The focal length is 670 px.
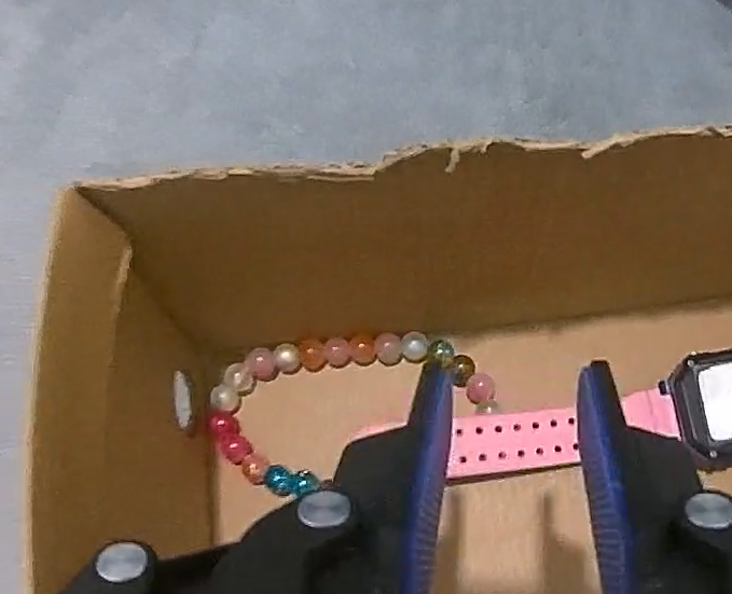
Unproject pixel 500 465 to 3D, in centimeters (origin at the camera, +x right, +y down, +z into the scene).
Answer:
(4.2, 5.5, 20.7)

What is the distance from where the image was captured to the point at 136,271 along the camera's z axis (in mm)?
176

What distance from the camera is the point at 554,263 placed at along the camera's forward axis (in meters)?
0.190

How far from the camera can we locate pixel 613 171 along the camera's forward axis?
150 millimetres

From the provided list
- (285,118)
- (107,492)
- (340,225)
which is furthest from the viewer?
(285,118)

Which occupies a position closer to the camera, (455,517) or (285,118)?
(455,517)

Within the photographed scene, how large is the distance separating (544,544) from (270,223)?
0.135m

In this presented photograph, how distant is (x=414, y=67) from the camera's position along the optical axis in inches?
11.52

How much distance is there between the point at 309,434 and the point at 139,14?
239 millimetres

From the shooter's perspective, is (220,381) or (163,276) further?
(220,381)

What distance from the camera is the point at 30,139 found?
290 mm

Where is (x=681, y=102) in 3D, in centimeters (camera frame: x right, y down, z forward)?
(14.6, -9.0, 27.6)

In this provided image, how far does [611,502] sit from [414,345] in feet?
0.474

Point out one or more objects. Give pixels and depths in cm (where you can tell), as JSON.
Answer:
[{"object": "beaded bracelet", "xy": [312, 365]}, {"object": "cardboard box", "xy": [646, 204], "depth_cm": 16.4}]

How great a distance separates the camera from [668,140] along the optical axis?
0.465ft

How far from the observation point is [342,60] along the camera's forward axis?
29.6 cm

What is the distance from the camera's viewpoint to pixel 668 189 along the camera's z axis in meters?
0.158

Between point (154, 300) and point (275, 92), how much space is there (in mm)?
138
